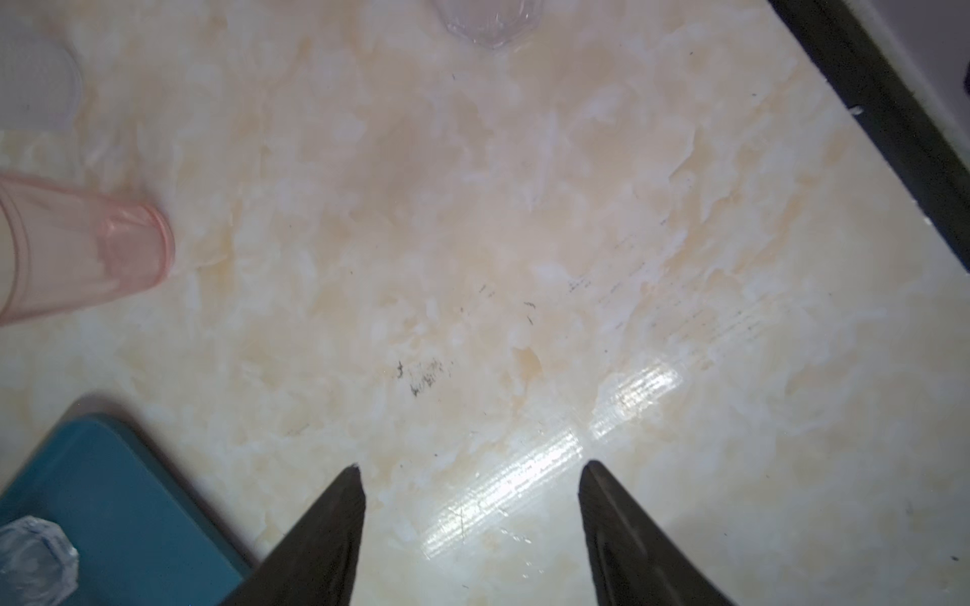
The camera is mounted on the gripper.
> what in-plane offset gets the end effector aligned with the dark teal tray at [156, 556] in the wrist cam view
Left by 22.4 centimetres / down by 18.4 centimetres
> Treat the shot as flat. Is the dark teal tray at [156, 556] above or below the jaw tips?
Below
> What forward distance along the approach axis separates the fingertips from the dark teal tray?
~7.8 centimetres
